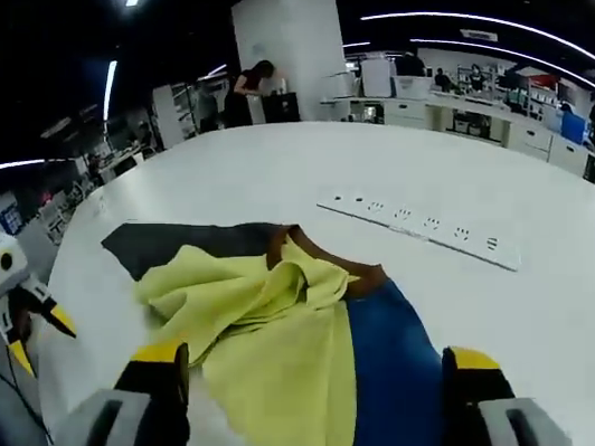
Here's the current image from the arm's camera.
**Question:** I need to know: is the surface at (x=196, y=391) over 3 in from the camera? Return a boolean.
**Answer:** true

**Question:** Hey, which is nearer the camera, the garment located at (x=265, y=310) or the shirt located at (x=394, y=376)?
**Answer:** The shirt is nearer the lens.

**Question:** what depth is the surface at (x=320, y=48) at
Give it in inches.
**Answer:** Roughly 90.4 in from the viewpoint.

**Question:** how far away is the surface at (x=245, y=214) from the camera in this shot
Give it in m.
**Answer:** Roughly 0.383 m from the viewpoint.

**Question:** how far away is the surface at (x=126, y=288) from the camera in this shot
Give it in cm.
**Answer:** Depth: 27.3 cm.

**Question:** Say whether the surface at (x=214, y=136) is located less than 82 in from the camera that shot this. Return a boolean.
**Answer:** true

